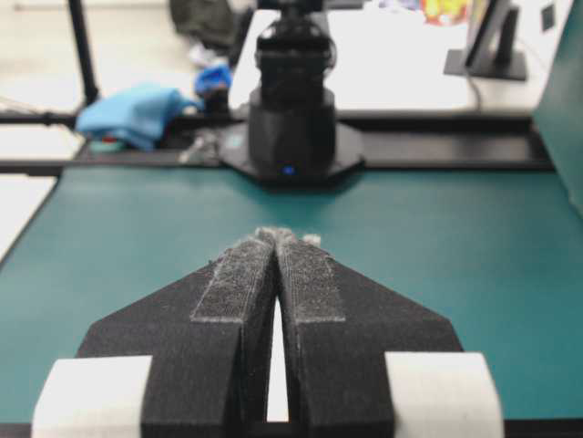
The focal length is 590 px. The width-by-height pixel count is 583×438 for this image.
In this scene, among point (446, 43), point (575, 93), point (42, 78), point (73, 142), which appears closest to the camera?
point (575, 93)

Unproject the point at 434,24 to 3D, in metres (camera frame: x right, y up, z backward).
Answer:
(0.401, 0.557, -1.623)

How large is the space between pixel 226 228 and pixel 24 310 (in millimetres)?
237

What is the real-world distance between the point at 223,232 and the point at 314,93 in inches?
8.39

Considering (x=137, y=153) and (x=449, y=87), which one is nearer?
(x=137, y=153)

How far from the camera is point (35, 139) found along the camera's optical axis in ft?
3.138

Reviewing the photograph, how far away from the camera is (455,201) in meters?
0.770

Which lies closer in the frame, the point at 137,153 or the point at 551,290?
the point at 551,290

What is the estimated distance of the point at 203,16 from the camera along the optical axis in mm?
2940

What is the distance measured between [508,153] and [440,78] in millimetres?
348

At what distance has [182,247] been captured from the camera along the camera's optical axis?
66.2 centimetres

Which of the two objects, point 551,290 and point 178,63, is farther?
point 178,63

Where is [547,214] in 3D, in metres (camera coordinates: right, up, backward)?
(0.328, 0.016, -0.748)

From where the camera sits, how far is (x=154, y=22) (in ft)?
12.245

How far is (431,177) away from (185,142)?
36.5 cm

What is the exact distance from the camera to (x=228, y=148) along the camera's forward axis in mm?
841

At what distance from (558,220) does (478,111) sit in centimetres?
32.3

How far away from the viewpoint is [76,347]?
1.724ft

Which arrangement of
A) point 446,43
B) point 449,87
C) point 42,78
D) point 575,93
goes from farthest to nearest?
point 42,78, point 446,43, point 449,87, point 575,93

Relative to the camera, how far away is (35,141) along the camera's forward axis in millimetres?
950

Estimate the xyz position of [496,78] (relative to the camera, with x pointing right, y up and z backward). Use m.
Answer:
(0.416, 0.297, -1.183)

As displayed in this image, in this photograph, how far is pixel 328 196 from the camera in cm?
77.2
